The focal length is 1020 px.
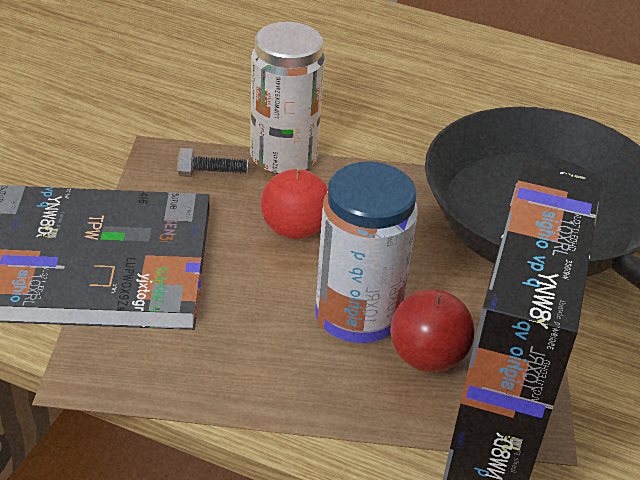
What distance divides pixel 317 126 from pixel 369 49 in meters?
0.252

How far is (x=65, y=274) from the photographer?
889 mm

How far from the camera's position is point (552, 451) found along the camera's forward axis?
0.803 metres

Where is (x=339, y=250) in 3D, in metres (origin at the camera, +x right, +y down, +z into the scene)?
(0.015, 0.008, 0.809)

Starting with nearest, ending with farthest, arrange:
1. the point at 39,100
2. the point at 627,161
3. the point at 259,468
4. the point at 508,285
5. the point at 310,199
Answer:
the point at 508,285 < the point at 259,468 < the point at 310,199 < the point at 627,161 < the point at 39,100

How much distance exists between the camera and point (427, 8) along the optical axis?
10.514ft

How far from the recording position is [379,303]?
841mm

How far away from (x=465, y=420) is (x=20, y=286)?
0.405m

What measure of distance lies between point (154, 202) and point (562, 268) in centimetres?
44.2

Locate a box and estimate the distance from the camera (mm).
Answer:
(525, 326), 628 mm

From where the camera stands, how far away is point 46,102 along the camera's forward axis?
1.117m

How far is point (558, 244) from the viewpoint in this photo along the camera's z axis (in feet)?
2.222

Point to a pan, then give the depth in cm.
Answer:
[547,139], 108.5 cm

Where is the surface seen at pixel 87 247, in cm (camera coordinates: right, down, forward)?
(-20.8, 0.7, 91.6)

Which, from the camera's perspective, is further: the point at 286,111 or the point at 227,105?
the point at 227,105

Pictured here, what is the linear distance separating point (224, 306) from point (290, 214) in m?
0.105

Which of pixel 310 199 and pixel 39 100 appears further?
pixel 39 100

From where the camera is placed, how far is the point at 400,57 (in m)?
1.228

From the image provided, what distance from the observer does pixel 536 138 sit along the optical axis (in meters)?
1.086
